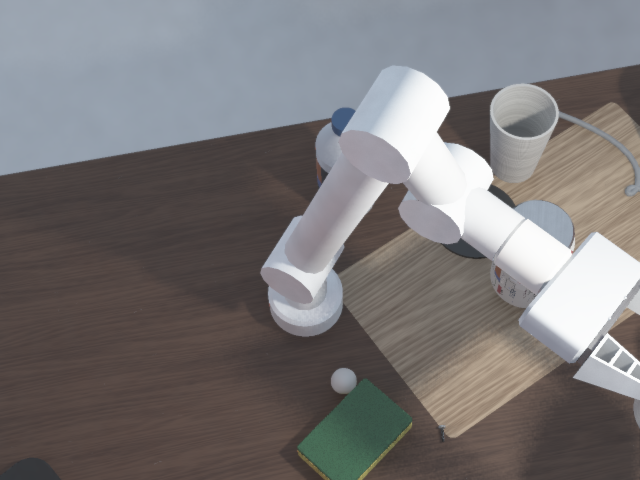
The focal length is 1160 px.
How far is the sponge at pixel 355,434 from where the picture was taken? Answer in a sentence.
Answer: The distance from the camera to the sponge at pixel 355,434 is 1.20 metres.
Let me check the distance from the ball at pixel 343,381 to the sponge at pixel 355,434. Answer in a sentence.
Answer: The ball at pixel 343,381 and the sponge at pixel 355,434 are 0.06 metres apart.
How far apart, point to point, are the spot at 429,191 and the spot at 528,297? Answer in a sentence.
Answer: Taking depth into account, the spot at 429,191 and the spot at 528,297 are 0.33 metres apart.
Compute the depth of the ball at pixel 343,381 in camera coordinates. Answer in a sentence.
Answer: In this image, the depth of the ball at pixel 343,381 is roughly 1.22 metres.
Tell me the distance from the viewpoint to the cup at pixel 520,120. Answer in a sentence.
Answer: Along the camera's viewing axis, the cup at pixel 520,120 is 1.34 metres out.
